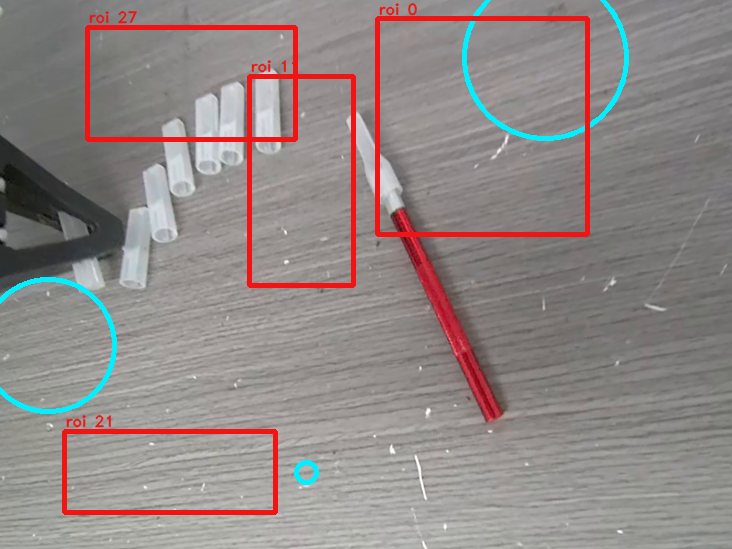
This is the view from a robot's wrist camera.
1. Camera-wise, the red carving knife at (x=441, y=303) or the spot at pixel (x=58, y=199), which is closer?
red carving knife at (x=441, y=303)
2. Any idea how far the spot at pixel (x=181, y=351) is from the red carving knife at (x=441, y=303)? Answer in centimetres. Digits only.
13.8
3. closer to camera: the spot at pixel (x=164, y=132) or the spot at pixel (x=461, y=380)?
spot at pixel (x=461, y=380)
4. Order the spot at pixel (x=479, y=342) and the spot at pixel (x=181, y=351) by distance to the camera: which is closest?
spot at pixel (x=479, y=342)
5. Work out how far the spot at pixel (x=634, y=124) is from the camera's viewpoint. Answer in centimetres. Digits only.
22.5
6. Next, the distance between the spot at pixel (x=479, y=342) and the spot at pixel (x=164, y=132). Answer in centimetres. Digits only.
20.4
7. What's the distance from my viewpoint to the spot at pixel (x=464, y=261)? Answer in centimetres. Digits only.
23.5
